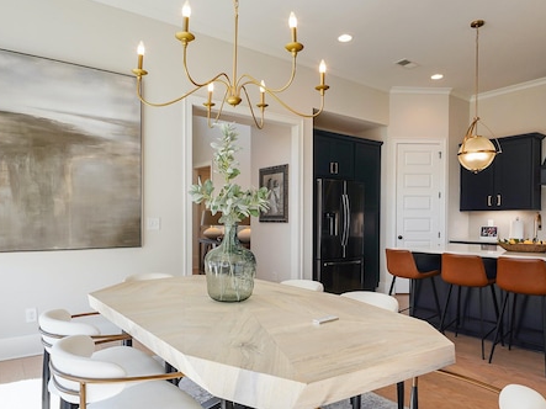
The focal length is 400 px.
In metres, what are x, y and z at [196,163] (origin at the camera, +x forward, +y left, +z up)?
(9.06, 1.72, 0.92)

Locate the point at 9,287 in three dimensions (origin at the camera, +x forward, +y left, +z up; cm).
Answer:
(318, 211, -67)

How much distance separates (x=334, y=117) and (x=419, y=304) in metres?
2.80

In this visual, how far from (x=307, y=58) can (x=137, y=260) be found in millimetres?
3149

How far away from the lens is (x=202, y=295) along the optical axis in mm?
2037

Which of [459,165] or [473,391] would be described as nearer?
[473,391]

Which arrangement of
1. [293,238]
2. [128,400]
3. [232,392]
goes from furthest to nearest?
1. [293,238]
2. [128,400]
3. [232,392]

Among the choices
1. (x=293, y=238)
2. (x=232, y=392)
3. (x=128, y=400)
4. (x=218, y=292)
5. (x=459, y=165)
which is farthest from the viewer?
(x=459, y=165)

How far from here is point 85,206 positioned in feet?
11.4

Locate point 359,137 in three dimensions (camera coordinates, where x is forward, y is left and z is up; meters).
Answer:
(6.44, -1.40, 1.08)

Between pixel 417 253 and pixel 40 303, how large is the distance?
12.0 feet

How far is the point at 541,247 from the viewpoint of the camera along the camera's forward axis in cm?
353

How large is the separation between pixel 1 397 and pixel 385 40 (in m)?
4.72

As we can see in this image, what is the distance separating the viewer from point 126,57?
12.4 ft

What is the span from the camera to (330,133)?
555 centimetres

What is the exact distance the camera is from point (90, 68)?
3.55 meters

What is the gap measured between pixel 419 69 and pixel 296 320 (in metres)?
4.78

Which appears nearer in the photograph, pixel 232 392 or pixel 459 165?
pixel 232 392

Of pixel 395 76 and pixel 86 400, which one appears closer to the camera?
pixel 86 400

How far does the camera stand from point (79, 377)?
3.82 feet

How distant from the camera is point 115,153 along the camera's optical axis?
11.9 feet

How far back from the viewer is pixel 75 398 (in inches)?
48.7

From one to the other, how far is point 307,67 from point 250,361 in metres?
4.60
